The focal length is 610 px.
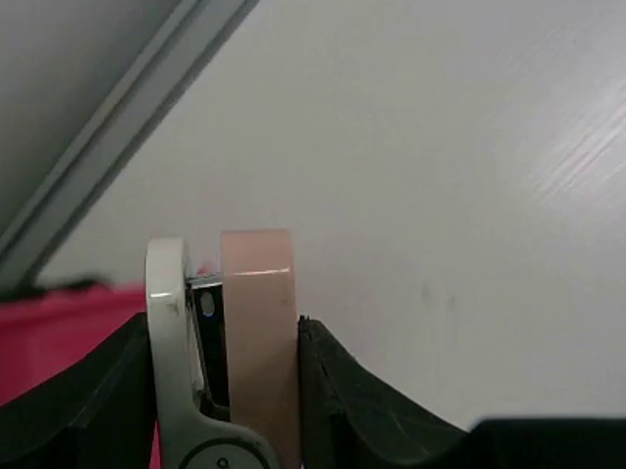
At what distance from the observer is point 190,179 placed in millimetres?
426

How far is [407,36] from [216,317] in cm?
30.5

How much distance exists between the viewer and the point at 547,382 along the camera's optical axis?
1.218 ft

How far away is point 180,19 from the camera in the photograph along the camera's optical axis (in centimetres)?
44.1

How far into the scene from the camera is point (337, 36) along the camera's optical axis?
40.0cm

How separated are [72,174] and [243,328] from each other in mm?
388

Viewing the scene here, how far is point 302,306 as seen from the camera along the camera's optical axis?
0.41 metres

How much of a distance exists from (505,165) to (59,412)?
336mm

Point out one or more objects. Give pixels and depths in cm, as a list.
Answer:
- small pinkish-and-white stationery block (255,348): 12.8 cm
- metal rail (168,50): 44.2 cm

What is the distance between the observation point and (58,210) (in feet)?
1.54

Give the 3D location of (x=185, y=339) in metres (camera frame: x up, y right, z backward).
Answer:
(-0.022, -0.027, -0.124)

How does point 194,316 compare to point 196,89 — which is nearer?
point 194,316

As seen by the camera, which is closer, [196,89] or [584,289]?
[584,289]

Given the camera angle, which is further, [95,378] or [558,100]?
[558,100]

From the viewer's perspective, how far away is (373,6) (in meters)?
0.40

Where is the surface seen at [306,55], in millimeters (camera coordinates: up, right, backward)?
(118, -5, -405)

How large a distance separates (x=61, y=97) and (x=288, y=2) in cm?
18.0

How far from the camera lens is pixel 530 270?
37.3cm
